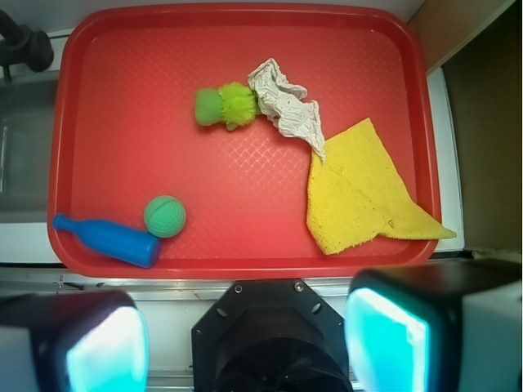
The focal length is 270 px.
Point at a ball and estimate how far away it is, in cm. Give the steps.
Pixel: (166, 217)
Edges: (165, 195), (165, 238)
Apparent size = 238 - 195 = 43 px
Physical size ~ 4.0 cm
Depth = focal length * physical size / apparent size = 270 * 4.0 / 43 = 25.1 cm
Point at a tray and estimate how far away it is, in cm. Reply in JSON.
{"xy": [245, 266], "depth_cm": 27.3}
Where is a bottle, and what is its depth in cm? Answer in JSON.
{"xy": [109, 238], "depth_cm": 24.8}
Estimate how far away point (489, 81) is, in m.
0.261
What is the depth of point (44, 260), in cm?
27.8
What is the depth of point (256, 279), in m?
0.270
